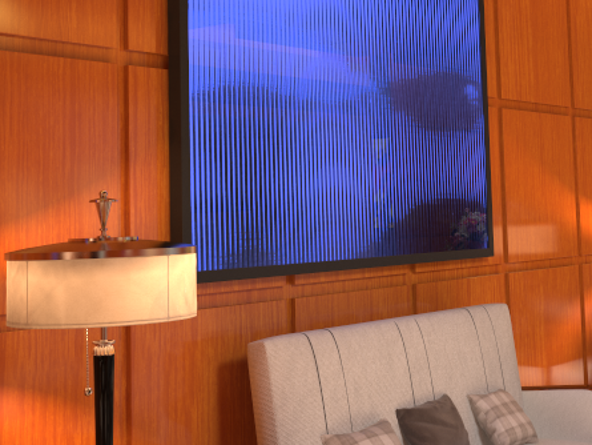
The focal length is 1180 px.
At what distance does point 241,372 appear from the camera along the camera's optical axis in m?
4.23

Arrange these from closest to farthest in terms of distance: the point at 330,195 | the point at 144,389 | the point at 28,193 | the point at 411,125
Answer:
the point at 28,193, the point at 144,389, the point at 330,195, the point at 411,125

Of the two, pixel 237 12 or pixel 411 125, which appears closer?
pixel 237 12

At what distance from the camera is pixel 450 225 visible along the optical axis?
519 centimetres

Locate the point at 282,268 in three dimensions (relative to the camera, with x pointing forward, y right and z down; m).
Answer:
(4.31, -0.04, 0.16)

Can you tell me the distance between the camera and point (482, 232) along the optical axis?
5402 mm

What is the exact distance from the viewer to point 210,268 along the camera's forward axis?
13.3 ft

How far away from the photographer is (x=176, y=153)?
3.95 metres

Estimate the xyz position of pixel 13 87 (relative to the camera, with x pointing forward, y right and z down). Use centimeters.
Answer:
(351, -81, -40)

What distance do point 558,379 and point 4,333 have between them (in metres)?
3.37

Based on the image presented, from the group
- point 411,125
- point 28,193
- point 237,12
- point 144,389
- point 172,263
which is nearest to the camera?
point 172,263

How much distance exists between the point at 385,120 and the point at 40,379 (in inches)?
73.7

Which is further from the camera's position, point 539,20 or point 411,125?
point 539,20

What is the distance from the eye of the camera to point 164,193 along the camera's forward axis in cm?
396

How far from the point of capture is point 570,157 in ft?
20.4

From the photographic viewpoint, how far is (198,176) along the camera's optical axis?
13.1ft

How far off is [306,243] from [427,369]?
0.69 metres

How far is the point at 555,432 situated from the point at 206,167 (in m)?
2.03

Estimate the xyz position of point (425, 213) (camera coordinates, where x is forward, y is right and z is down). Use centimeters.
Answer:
(504, 55, -4)

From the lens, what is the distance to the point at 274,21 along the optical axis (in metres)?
4.31

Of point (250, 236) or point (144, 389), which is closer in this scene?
point (144, 389)

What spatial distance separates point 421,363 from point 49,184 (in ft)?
5.49

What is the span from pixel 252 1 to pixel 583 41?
281 cm
